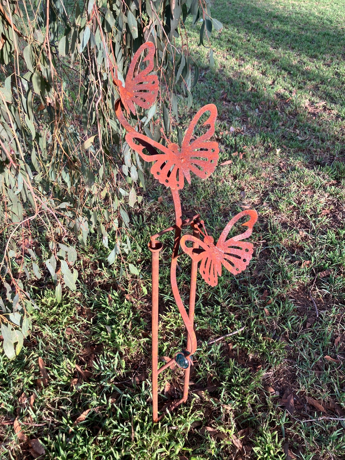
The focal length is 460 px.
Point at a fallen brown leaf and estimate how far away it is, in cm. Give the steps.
Pixel: (43, 372)
Opposite edges: (40, 357), (46, 386)
Span in the image = √((46 − 40)² + (386 − 357)²) = 30 px
Actual span ≈ 10.0 cm
Depth = focal length × actual span ÷ span in the image = 460 × 10.0 ÷ 30 = 153.3 cm
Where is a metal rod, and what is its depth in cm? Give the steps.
Pixel: (155, 324)
Opposite edges: (154, 421), (156, 241)
Span in the image = √((156 − 154)² + (421 − 241)²) = 180 px
Actual span ≈ 47.4 cm
Depth = focal length × actual span ÷ span in the image = 460 × 47.4 ÷ 180 = 121.1 cm
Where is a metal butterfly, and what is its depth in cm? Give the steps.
Pixel: (182, 156)
Opposite edges: (145, 161), (216, 142)
Span in the image = √((216 − 145)² + (161 − 142)²) = 73 px
Actual span ≈ 16.6 cm
Depth = focal length × actual span ÷ span in the image = 460 × 16.6 ÷ 73 = 104.6 cm
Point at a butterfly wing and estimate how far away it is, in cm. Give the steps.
Pixel: (200, 146)
Opposite edges: (190, 183), (207, 104)
Span in the image = √((207 − 190)² + (183 − 104)²) = 81 px
Actual span ≈ 18.5 cm
Depth = focal length × actual span ÷ span in the image = 460 × 18.5 ÷ 81 = 105.1 cm
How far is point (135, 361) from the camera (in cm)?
158.9
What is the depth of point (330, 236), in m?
2.083
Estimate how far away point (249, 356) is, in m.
1.613
